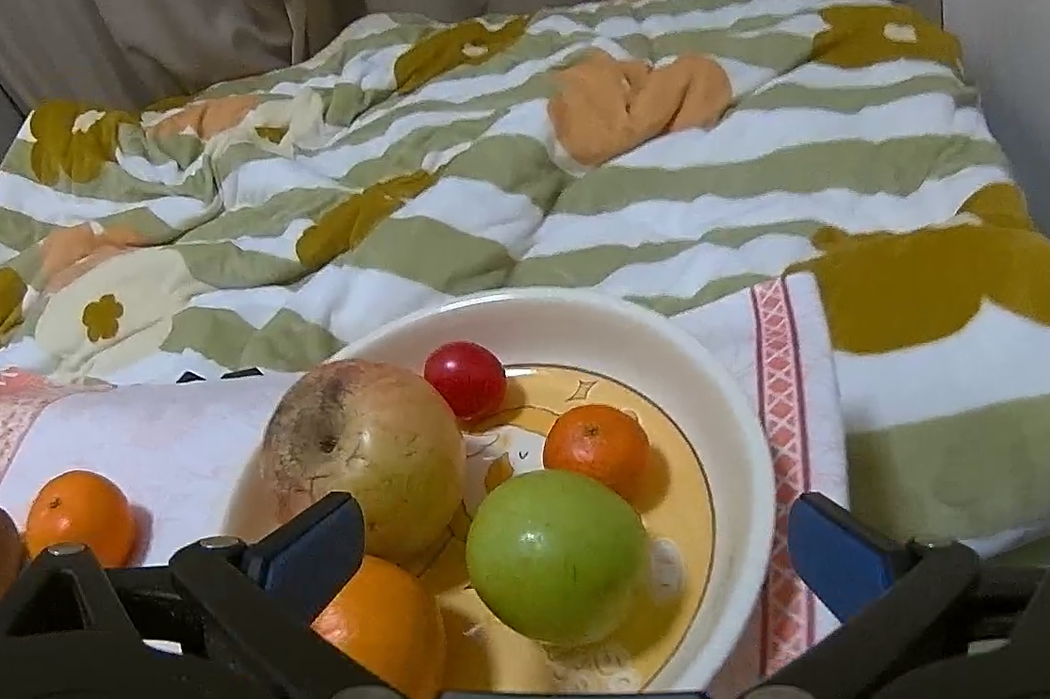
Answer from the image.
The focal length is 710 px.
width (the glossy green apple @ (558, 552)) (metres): 0.05
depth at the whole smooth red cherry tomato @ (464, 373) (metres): 0.27
